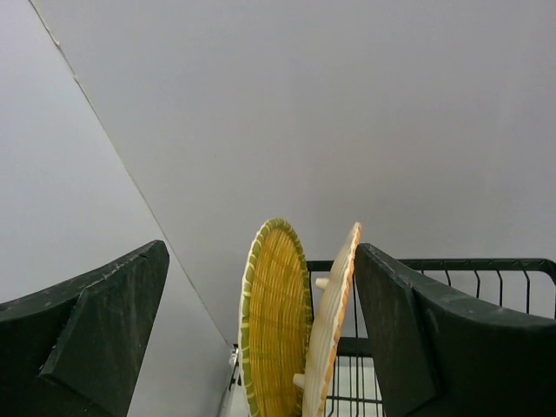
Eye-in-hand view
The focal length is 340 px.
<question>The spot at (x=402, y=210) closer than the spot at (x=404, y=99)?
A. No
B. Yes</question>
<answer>A</answer>
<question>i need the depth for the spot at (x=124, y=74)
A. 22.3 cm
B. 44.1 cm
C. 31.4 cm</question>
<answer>C</answer>
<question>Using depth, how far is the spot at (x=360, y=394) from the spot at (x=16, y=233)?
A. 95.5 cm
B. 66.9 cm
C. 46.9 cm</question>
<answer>C</answer>
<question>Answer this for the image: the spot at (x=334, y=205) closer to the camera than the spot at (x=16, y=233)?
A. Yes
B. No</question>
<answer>B</answer>
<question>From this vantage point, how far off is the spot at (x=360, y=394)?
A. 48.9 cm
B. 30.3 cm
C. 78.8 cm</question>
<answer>A</answer>
